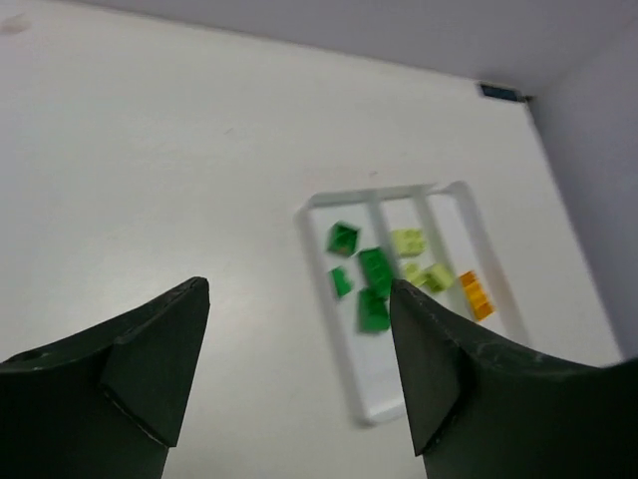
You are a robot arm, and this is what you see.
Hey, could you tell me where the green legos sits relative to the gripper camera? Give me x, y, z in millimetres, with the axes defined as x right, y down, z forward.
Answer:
(81, 34, 488)
